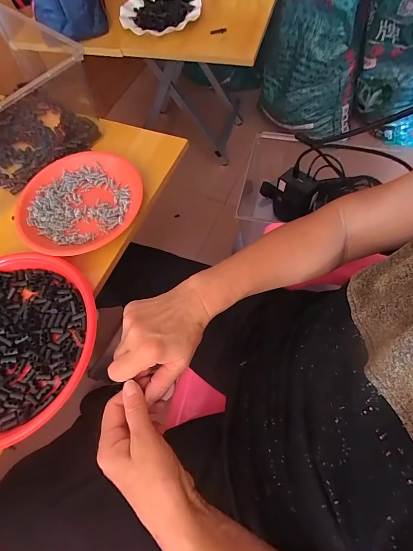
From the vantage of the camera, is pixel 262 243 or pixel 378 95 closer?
pixel 262 243

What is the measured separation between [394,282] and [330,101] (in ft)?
2.93

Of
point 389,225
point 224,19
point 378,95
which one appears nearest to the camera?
point 389,225

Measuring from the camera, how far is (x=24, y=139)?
1.810 ft

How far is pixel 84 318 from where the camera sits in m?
0.40

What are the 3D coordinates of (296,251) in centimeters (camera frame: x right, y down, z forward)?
(10.6, -2.8, 35.7)

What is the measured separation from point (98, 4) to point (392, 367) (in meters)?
0.89

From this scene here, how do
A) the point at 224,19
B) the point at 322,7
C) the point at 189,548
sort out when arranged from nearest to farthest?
the point at 189,548
the point at 322,7
the point at 224,19

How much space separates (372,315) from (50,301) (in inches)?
15.14

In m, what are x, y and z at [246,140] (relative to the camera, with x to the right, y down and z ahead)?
(0.156, -0.526, 1.167)

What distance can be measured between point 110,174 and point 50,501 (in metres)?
0.47

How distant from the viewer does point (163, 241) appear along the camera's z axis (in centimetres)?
100.1

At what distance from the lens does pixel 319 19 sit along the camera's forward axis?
30.11 inches

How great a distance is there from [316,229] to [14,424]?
417mm

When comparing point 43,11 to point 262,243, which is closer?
point 262,243

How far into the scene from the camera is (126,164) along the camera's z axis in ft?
1.63

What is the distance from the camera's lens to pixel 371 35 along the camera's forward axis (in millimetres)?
780

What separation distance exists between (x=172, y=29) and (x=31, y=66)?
0.33m

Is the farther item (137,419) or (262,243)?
(262,243)

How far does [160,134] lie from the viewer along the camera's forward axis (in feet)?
1.77

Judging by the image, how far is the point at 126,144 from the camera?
1.793ft

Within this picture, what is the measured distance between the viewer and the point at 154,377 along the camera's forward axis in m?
0.31

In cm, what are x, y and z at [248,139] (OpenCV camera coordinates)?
(16.3, -53.5, 117.3)
